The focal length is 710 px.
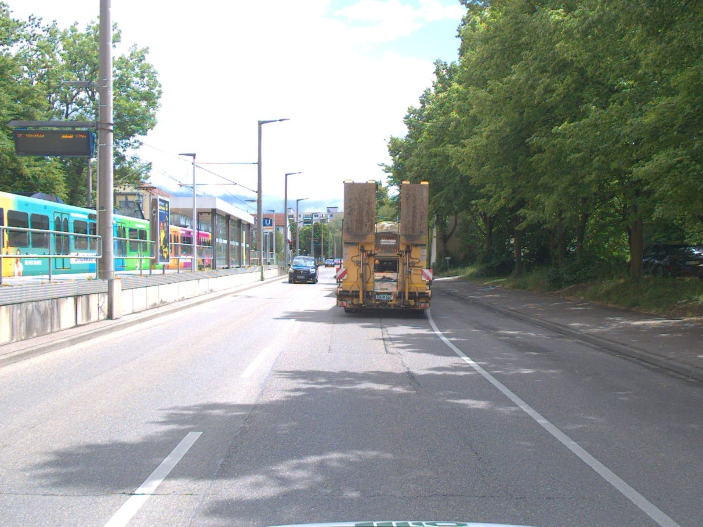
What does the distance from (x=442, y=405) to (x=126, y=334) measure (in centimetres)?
823

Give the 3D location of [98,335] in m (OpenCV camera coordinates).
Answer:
(-4.65, 1.26, 13.21)

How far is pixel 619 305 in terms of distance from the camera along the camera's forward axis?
20161mm

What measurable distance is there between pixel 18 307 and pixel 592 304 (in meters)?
15.7

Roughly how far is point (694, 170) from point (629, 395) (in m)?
5.32

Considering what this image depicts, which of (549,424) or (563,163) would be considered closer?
(549,424)

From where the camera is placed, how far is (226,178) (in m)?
44.3

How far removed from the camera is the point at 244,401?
760 cm

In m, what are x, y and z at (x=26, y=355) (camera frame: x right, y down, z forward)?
(-4.65, 1.25, 10.32)

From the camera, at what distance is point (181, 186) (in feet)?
145

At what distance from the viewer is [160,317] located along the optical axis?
1765 centimetres

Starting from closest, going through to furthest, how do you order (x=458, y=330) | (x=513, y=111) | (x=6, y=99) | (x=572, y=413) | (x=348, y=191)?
(x=572, y=413) → (x=458, y=330) → (x=348, y=191) → (x=513, y=111) → (x=6, y=99)

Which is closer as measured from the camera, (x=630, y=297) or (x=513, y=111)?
(x=630, y=297)

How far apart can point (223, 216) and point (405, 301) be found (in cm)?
1483

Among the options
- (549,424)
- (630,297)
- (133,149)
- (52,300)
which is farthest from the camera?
(133,149)

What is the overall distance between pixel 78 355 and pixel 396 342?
5502mm

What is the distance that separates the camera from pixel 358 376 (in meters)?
9.38

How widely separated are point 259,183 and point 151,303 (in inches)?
1026

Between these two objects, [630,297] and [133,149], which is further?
[133,149]

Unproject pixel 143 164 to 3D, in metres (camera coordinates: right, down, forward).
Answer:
(-14.71, -6.71, 50.74)

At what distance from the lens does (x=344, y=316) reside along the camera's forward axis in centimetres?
1885

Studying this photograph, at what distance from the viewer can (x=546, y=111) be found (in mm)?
22650

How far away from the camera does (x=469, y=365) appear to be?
34.5ft
